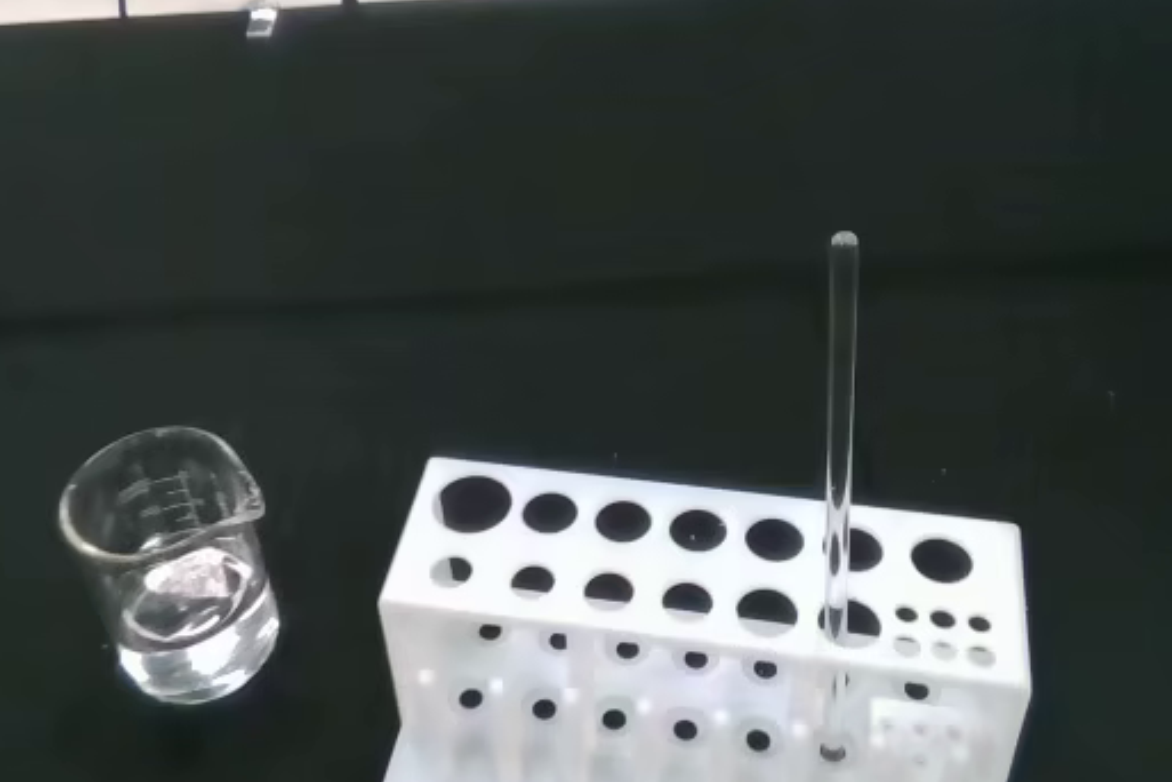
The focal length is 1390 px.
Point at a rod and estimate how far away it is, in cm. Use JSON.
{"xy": [839, 431], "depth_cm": 44.3}
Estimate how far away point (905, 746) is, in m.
0.50
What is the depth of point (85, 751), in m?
0.56
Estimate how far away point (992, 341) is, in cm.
71.8
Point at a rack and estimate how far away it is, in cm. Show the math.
Pixel: (707, 643)
Endpoints: (384, 627), (1024, 627)
Apparent span = 1024 − 384 = 640 px
Real span ≈ 22.6 cm
Distance from the camera = focal length × real span ÷ apparent span = 1390 × 22.6 ÷ 640 = 49.1 cm
